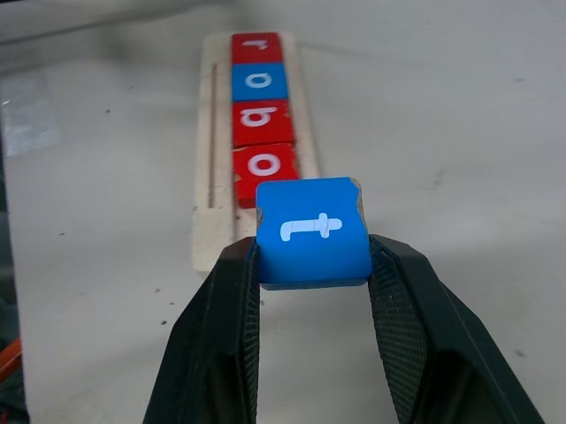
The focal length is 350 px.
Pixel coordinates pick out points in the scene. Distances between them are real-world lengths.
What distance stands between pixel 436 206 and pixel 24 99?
0.246 m

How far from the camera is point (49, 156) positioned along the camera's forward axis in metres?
0.187

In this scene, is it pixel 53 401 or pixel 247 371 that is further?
pixel 53 401

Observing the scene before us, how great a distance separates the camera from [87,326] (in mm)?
149

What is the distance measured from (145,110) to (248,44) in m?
0.076

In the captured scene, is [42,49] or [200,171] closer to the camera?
[200,171]

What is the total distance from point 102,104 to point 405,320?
0.676 ft

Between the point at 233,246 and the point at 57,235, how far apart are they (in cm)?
12.2

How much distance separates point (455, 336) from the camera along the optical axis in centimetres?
6.1

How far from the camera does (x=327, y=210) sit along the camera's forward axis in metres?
0.097

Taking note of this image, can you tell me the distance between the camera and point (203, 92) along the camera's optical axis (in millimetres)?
205

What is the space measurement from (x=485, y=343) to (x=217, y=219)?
12.8cm

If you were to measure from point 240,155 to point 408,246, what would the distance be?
0.111 metres

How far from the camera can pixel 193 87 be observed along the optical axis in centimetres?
21.1

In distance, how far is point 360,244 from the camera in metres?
0.094

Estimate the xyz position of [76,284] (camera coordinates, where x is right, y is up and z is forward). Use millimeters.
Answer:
(-92, -33, 157)

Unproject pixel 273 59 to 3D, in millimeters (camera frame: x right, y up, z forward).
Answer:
(-3, 94, 211)

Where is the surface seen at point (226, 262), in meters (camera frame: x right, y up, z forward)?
(-0.012, -0.011, 0.079)

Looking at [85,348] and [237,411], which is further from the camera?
[85,348]

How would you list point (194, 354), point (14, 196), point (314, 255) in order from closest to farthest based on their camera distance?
point (194, 354) → point (314, 255) → point (14, 196)

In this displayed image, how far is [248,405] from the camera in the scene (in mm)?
65

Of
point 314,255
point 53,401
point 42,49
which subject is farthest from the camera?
point 42,49

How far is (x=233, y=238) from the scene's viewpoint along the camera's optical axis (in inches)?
6.50
